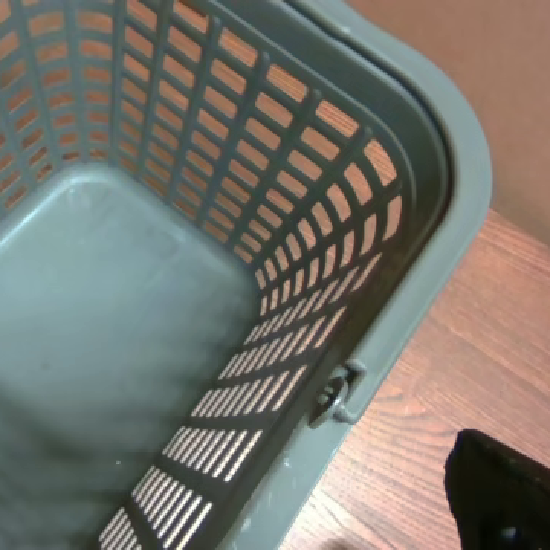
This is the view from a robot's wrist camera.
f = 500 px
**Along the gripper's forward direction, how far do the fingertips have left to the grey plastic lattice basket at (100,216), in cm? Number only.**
37.5

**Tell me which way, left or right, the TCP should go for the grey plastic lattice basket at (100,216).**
left

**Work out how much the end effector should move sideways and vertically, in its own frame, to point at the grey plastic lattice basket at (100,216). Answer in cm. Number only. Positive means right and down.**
[-10.2, 8.3]

